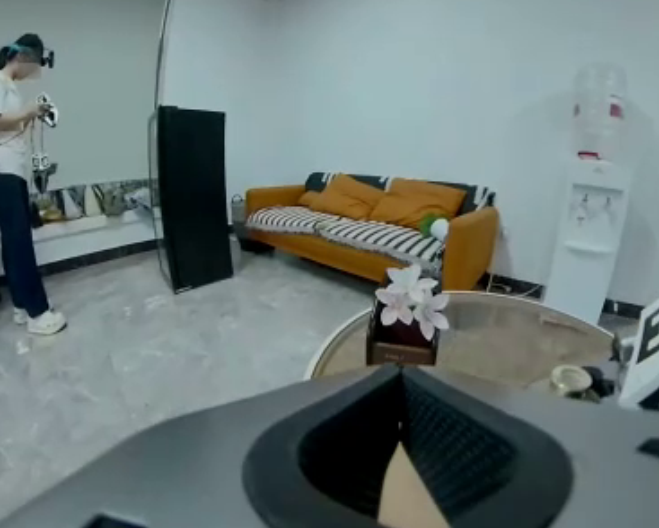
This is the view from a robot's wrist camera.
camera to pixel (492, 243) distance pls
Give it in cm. Depth: 150.3 cm.
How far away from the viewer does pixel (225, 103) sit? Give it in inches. Its depth is about 100.5 in.
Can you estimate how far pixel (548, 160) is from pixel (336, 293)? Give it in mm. Around 1523 mm.
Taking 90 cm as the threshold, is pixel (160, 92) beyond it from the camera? yes
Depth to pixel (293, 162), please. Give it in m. Depth: 2.706 m.
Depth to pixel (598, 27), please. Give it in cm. Roughly 67.8 cm from the viewpoint.
